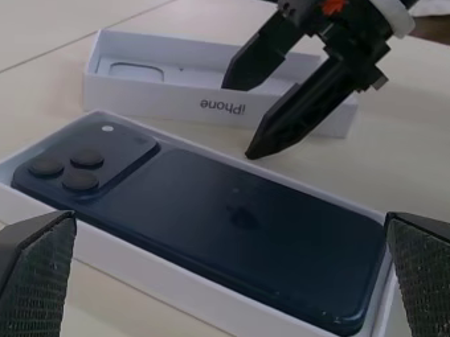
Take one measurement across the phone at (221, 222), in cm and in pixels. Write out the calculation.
Physical size ~ 15.7 cm
Endpoints: (44, 151), (374, 283)
Size in pixels = sqrt((374 - 44)**2 + (283 - 151)**2) = 355 px
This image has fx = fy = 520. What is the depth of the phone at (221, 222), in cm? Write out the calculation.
Depth = focal length * physical size / size in pixels = 520 * 15.7 / 355 = 23.0 cm
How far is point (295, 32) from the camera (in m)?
0.32
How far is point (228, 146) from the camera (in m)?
0.33
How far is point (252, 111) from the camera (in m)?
0.34
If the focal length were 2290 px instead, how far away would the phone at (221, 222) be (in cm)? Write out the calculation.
Depth = focal length * physical size / size in pixels = 2290 * 15.7 / 355 = 101.3 cm
